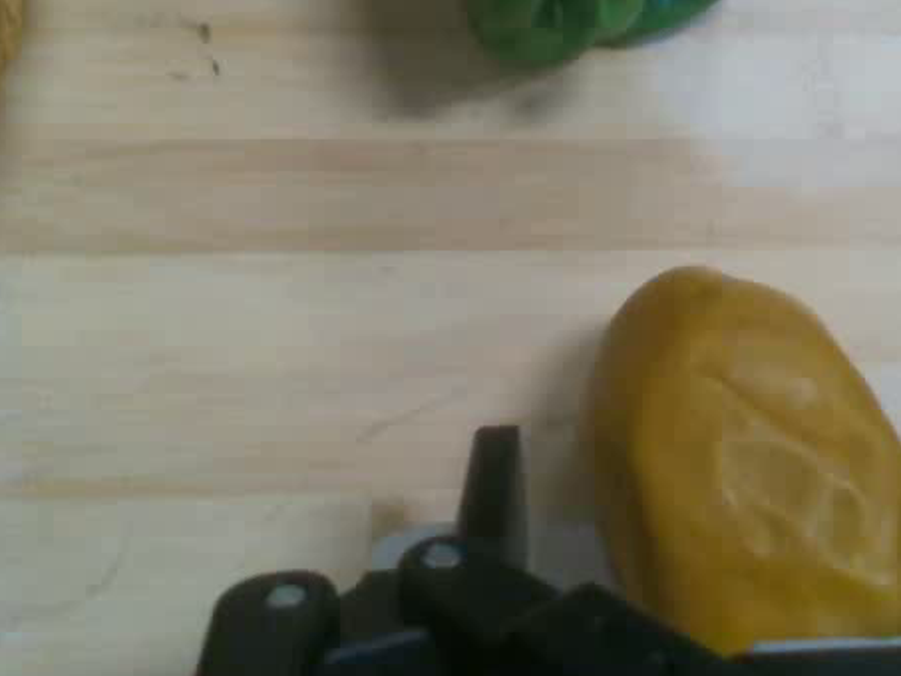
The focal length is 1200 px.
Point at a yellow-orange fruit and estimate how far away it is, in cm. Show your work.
Location: (768, 464)
Edges: (592, 472), (900, 440)
Apparent size = √((900 - 592)² + (472 - 440)²) = 310 px
Real size ≈ 5.0 cm
Distance from the camera = focal length × real size / apparent size = 1200 × 5.0 / 310 = 19.4 cm
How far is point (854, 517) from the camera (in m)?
0.178
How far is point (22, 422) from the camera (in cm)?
23.5
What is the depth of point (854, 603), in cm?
17.2
